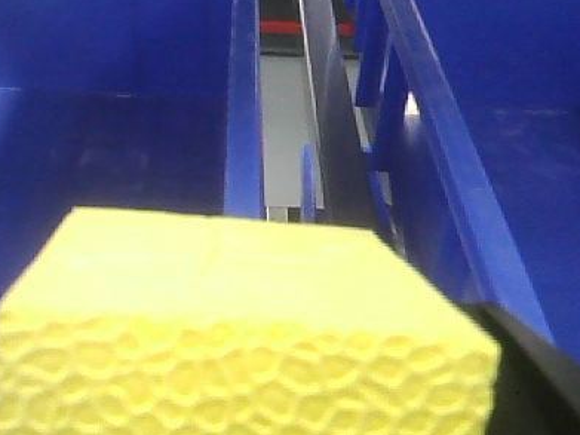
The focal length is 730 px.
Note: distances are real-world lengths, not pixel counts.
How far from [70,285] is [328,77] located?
0.675m

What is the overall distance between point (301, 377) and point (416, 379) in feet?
0.042

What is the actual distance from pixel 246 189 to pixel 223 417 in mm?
269

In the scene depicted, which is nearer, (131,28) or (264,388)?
(264,388)

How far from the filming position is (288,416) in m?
0.083

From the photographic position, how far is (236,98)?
0.435 m

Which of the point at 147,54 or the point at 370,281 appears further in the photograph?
the point at 147,54

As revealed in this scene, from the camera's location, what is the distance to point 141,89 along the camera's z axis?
0.697 metres

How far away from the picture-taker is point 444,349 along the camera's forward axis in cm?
8.3

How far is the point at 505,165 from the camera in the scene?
0.669 metres

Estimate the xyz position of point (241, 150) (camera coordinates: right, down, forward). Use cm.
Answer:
(-2.5, -3.5, 37.9)

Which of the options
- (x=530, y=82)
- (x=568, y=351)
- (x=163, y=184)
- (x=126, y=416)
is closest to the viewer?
(x=126, y=416)

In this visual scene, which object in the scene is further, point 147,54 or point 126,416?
point 147,54

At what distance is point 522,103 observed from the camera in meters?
0.730

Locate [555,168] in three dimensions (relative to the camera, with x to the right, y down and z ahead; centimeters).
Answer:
(23.2, -4.4, 67.1)

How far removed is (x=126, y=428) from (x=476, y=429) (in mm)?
40

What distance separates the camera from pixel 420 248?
18.97 inches

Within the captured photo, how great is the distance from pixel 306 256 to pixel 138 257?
23 millimetres

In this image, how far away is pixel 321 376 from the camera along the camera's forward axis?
3.19 inches

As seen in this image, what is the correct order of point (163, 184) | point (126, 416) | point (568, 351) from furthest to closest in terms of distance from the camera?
point (163, 184), point (568, 351), point (126, 416)

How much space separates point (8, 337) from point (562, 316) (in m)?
0.511

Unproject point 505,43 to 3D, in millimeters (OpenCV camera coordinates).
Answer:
(198, -161, 692)

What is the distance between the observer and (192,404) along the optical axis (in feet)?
0.264
